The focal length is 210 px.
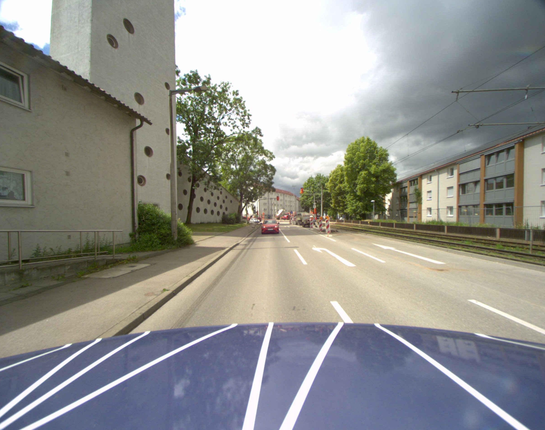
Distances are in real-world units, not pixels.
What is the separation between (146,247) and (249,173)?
133ft

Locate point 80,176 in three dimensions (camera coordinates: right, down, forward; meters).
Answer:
(-6.75, -1.34, 7.28)

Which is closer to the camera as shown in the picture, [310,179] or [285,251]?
[285,251]

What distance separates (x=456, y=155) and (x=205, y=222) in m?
42.4

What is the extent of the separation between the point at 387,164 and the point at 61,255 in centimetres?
4351

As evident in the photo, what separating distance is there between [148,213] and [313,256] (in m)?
8.23

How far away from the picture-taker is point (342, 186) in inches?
1783

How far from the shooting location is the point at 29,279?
4572mm

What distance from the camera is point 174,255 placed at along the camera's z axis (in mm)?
8828

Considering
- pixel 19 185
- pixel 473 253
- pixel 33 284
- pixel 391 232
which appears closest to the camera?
pixel 33 284

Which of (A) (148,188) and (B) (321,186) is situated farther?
(B) (321,186)

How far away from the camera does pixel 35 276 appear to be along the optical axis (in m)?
4.68

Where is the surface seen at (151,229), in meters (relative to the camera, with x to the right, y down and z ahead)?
(-5.68, 0.67, 9.64)

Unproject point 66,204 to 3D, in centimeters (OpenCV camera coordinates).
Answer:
(-681, -33, 679)

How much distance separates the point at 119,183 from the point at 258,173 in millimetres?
37244

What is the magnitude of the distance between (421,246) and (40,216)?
1526 cm

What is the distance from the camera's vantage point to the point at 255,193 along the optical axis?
43633 mm

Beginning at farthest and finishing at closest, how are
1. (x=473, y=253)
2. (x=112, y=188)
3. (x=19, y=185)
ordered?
(x=473, y=253), (x=112, y=188), (x=19, y=185)

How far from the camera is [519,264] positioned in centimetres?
708

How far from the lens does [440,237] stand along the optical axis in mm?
15761

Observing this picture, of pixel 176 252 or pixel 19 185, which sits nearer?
pixel 19 185

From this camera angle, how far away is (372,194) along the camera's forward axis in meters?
42.2

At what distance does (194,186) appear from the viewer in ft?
96.4
